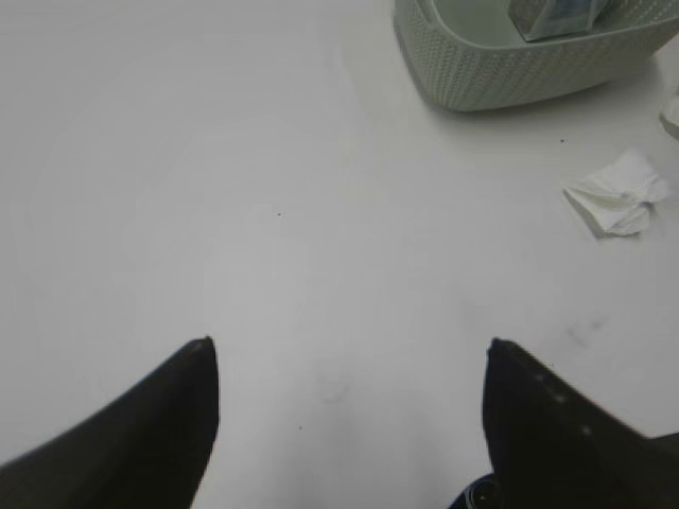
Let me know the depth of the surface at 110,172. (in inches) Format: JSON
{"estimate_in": 15.1}

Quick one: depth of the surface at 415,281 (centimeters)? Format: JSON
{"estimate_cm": 36.9}

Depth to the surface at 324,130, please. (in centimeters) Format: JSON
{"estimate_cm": 40.6}

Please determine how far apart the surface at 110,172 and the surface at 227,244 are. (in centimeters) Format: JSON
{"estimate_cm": 10.3}

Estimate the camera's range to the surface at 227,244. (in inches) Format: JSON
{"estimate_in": 14.6}

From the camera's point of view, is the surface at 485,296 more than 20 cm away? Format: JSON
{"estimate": true}

